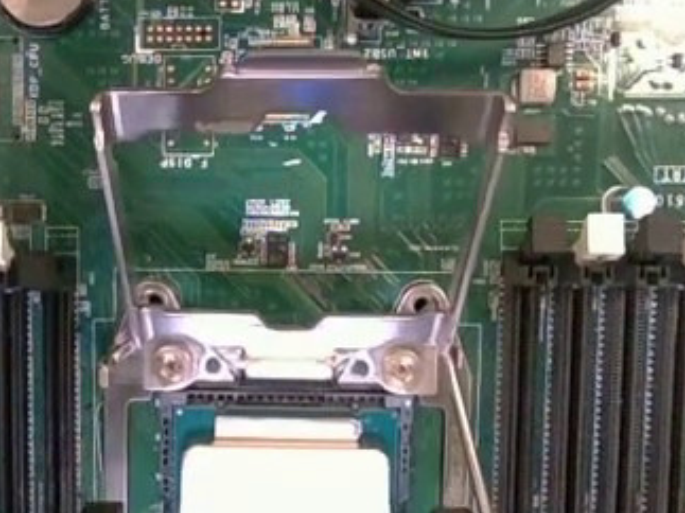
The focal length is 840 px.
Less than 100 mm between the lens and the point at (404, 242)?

No.

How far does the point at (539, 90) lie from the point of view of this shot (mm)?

175 mm.

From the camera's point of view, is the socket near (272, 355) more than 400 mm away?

No.

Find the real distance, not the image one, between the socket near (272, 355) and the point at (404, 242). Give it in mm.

36 mm.

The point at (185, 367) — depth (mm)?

166 mm.

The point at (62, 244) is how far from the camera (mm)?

170 mm.

